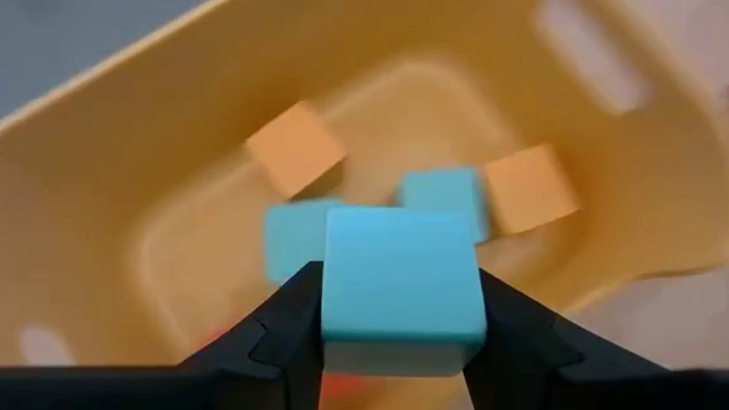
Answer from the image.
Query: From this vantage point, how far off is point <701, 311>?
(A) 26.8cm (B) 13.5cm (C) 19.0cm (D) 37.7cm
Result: (C) 19.0cm
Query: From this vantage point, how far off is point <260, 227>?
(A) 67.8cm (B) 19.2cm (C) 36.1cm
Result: (B) 19.2cm
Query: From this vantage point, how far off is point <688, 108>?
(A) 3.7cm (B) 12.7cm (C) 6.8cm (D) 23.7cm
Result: (B) 12.7cm
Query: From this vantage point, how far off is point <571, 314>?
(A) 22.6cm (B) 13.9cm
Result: (B) 13.9cm
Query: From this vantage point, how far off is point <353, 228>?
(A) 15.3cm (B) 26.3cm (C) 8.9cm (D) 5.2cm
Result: (C) 8.9cm
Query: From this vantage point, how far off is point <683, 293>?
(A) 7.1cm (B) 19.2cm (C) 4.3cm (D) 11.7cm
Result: (B) 19.2cm
